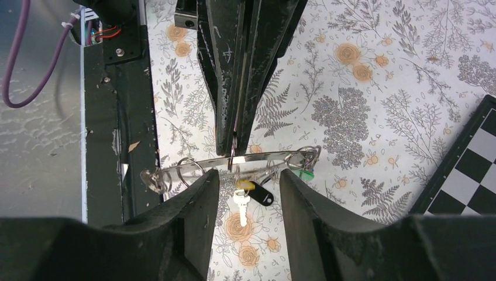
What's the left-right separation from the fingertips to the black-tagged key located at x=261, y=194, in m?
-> Right 0.016 metres
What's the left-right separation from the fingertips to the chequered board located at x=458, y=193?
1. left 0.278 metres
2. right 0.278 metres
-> 2
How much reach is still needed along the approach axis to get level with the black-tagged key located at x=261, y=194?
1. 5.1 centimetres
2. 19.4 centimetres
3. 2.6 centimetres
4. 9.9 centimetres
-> 4
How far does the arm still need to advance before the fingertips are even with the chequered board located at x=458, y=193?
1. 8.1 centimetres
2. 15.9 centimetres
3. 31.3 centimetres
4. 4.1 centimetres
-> 1
